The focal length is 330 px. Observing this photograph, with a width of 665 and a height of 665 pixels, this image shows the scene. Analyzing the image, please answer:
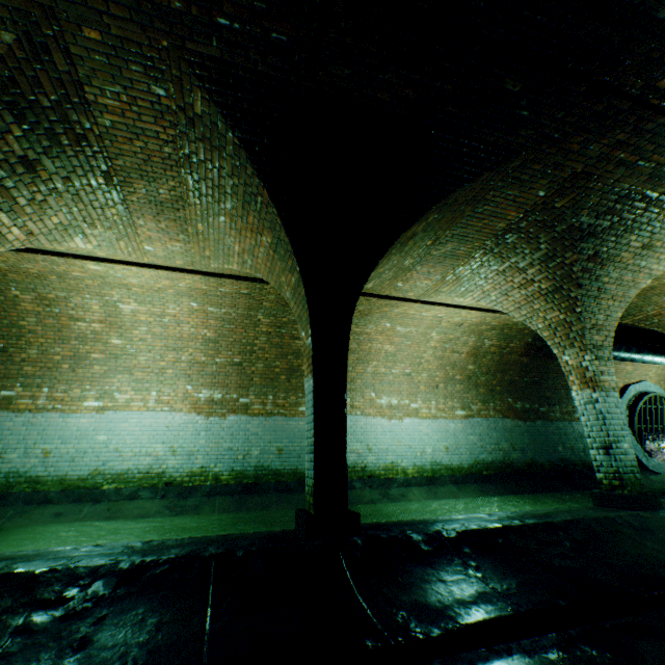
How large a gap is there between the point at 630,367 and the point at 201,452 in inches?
599

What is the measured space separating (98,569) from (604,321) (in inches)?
311

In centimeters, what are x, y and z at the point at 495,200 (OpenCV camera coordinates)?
(241, -197, 493)

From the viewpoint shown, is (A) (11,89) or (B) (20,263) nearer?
(A) (11,89)

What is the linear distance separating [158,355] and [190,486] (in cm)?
318

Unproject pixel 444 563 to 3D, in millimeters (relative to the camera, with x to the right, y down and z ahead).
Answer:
(1147, 2374, 3414)

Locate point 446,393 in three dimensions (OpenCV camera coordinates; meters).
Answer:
(3.60, 1.92, 10.51)

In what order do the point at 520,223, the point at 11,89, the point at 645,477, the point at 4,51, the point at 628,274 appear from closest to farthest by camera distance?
the point at 4,51, the point at 11,89, the point at 520,223, the point at 628,274, the point at 645,477

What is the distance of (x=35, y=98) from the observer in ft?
10.9

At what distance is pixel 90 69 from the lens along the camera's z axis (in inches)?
126

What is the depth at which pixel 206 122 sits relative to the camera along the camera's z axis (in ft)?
11.9

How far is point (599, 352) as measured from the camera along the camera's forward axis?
19.4 feet

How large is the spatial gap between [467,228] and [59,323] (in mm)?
8706

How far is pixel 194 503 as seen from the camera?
7.31 meters

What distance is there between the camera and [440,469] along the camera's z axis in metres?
9.71

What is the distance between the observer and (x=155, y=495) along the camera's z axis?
738cm

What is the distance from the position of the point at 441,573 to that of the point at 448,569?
106 millimetres

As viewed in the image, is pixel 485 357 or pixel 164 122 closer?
pixel 164 122

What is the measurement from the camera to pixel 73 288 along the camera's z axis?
7.05 meters

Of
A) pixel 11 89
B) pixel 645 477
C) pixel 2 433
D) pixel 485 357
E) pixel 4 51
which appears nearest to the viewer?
pixel 4 51

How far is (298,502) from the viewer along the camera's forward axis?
7797mm

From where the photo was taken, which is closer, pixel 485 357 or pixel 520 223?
pixel 520 223

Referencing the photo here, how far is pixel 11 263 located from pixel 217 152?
203 inches
